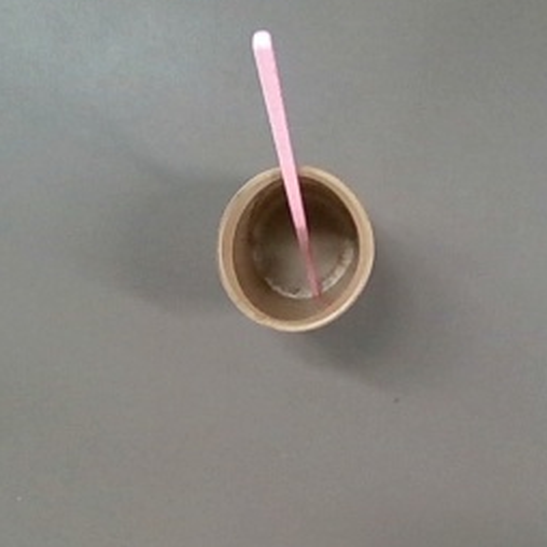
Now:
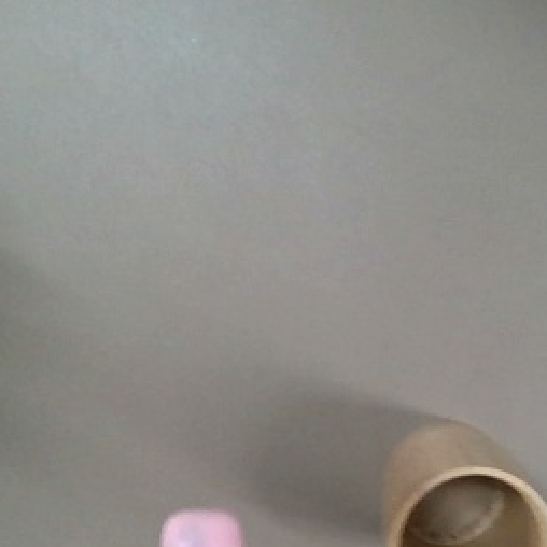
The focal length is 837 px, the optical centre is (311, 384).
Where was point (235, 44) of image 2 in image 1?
out of view
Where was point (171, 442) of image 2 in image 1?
[43, 245]
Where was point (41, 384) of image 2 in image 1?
out of view
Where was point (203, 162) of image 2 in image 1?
out of view
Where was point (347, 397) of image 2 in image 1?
[199, 177]
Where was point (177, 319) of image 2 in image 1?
[31, 127]
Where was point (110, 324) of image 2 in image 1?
out of view
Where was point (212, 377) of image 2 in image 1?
[71, 178]
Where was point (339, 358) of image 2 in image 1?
[185, 141]
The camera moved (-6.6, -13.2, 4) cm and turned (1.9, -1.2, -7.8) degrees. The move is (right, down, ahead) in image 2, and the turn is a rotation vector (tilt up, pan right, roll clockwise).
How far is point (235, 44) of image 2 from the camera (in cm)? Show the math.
In image 1: out of view, so can't triangulate
Estimated depth: about 48.3 cm
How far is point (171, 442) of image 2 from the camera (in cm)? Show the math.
In image 1: (43, 245)
Lens distortion: small
Without the rotation = (43, 245) rotated by (-1.9, 1.2, 7.8) degrees = (83, 241)
Parallax in y = 241 - 442 = -201 px
Pixels from centre = 241 - 384 = -143 px
Depth = (focal length * move down - pixels from centre * move ahead) / parallax = (837 * (-13.2) - (-143) * 4) / (-201) = (-11048.4 - (-572)) / (-201) = -10476.4 / (-201) = 52.1 cm
